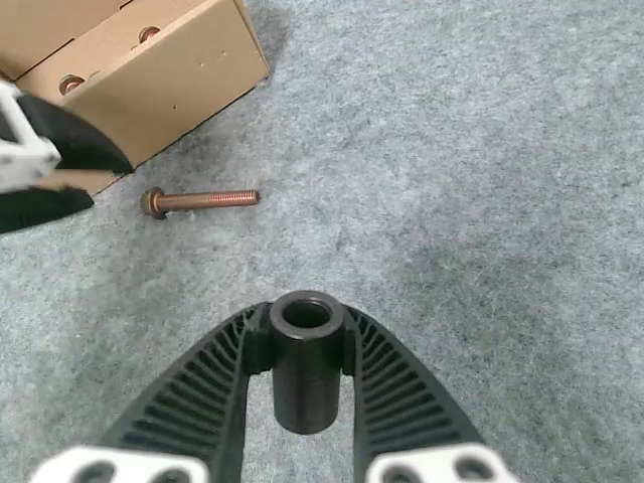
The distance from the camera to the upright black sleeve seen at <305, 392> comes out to 124 mm.
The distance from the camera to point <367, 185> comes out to 268 mm.
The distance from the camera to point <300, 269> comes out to 256 mm.
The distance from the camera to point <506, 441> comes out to 197 mm.
